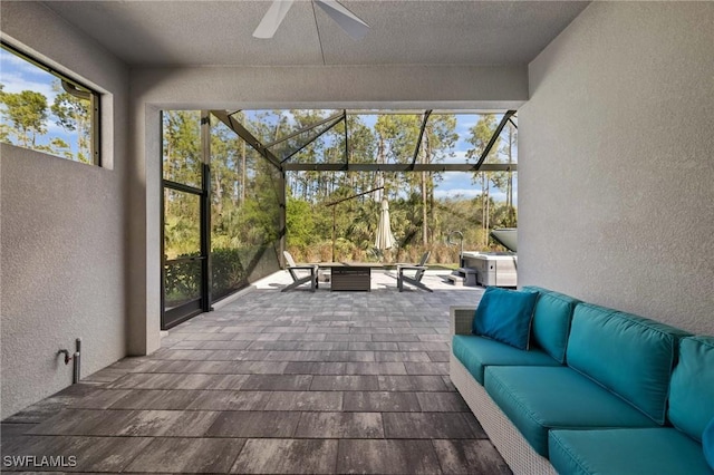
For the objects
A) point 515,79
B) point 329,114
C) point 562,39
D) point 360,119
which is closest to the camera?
point 562,39

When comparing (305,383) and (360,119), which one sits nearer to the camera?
(305,383)

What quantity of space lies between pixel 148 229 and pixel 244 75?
1.84 meters

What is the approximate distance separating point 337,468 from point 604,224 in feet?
7.65

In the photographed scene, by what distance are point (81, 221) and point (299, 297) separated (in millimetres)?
4113

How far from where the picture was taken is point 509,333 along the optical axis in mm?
2434

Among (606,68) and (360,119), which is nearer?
(606,68)

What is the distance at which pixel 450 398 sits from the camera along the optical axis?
2510 millimetres

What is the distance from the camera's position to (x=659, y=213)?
6.20 ft

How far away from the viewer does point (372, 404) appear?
243cm

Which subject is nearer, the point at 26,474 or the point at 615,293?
the point at 26,474

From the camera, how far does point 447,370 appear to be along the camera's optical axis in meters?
3.03

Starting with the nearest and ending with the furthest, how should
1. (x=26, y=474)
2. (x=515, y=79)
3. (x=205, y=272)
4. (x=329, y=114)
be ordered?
(x=26, y=474)
(x=515, y=79)
(x=205, y=272)
(x=329, y=114)

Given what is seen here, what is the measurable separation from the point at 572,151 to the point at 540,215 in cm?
68

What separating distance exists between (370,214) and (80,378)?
322 inches

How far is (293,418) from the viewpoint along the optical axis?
7.35 ft

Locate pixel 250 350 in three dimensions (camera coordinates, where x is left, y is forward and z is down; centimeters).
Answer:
(114, 354, 121)

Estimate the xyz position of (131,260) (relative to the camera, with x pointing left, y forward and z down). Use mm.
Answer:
(2287, 3342, 231)

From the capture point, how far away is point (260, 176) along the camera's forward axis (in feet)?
25.5

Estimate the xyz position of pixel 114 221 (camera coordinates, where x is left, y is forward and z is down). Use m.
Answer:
(2.32, 3.16, -0.15)

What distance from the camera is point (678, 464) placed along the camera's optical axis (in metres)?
1.18

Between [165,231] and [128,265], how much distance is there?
0.80 metres

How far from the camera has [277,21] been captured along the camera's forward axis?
2.21 metres
